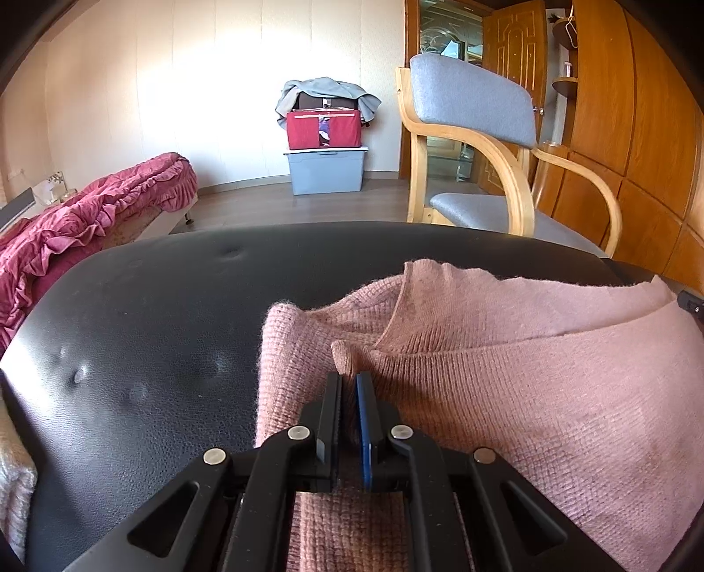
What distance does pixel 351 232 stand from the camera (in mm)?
280

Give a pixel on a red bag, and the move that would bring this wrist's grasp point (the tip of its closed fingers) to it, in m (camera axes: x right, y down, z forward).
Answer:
(324, 128), offset (-0.154, -1.251, 1.413)

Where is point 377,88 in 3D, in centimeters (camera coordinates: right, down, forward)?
(24.4, -177.1, 165.7)

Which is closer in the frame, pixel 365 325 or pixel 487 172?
pixel 365 325

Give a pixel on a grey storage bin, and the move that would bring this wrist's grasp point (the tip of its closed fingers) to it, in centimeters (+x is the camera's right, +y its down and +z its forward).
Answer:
(326, 172), offset (-14.9, -101.9, 166.1)

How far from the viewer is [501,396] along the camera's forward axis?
0.113 meters

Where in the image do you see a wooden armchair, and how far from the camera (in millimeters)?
(475, 101), 511 millimeters

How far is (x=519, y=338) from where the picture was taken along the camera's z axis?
13.7 cm

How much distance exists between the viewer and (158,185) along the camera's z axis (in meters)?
1.032

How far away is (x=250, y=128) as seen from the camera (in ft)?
5.898

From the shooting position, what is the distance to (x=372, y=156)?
81.61 inches

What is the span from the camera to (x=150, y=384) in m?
0.140

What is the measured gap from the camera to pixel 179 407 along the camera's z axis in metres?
0.134

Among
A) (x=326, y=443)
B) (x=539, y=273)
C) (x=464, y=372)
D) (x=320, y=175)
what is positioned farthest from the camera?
(x=320, y=175)

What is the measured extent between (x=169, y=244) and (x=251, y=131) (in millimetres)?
2162

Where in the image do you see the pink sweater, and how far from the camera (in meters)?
(506,374), 0.121 meters

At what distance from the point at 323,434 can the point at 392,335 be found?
0.261 feet

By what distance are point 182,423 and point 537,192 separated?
1.928 m

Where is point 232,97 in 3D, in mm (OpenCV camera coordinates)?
(-935, -1719, 1579)

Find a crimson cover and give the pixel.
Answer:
(97, 207)

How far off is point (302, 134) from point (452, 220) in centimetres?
147.2

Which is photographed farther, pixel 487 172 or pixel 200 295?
pixel 487 172
